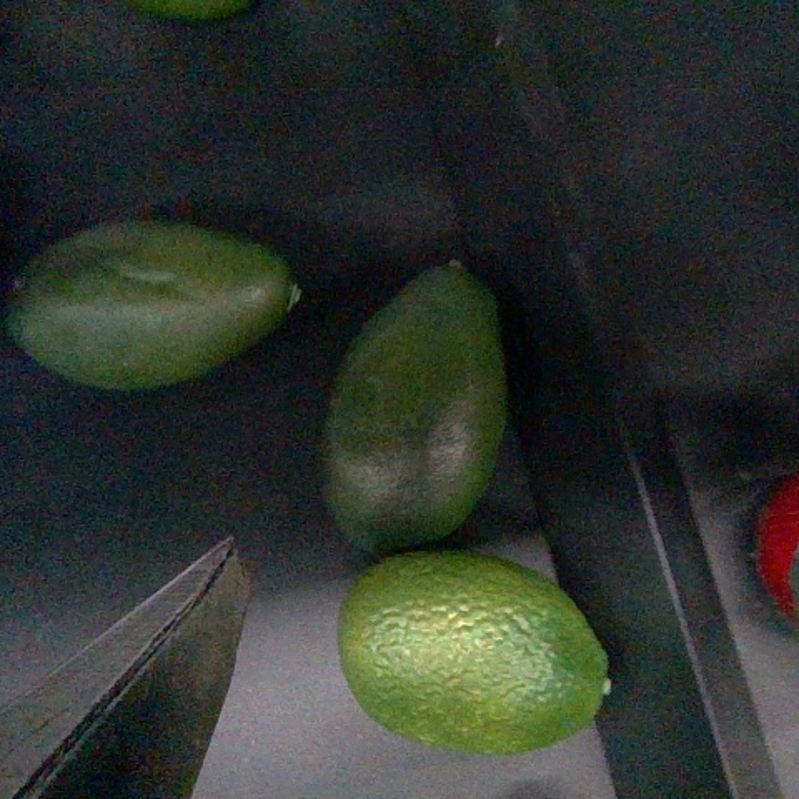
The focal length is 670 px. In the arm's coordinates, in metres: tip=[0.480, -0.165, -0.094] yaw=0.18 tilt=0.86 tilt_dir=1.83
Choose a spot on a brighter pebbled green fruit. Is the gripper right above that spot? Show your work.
Brighter pebbled green fruit: pixel (475, 650)
Where the gripper would land: (502, 592)
Offset right in the image ≈ -0.008 m
Offset up in the image ≈ -0.015 m
Image right, in the arm's axes = (cos(yaw), sin(yaw)) = (cos(0.18), sin(0.18)) = (0.984, 0.179)
Image up, in the arm's axes = (-sin(yaw), cos(yaw)) = (-0.179, 0.984)
Move = offset right · image right + offset up · image up = -0.008 · (0.984, 0.179) + (-0.015) · (-0.179, 0.984) = (-0.005, -0.016) m
New position = tip + move = (0.480, -0.165) + (-0.005, -0.016) = (0.475, -0.181) m
Length of the move = √((-0.005)² + (-0.016)²) = 0.017 m
Lined up (within 0.02 m)? 0.017 < 0.02, so yes
